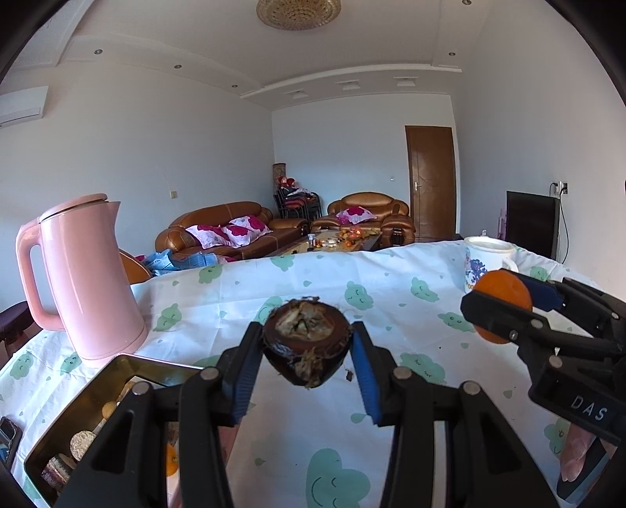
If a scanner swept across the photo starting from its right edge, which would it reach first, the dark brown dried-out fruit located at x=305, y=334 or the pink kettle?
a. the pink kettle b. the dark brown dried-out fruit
b
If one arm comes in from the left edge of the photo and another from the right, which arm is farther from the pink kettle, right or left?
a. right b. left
a
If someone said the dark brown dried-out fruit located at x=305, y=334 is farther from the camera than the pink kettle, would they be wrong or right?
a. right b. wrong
b
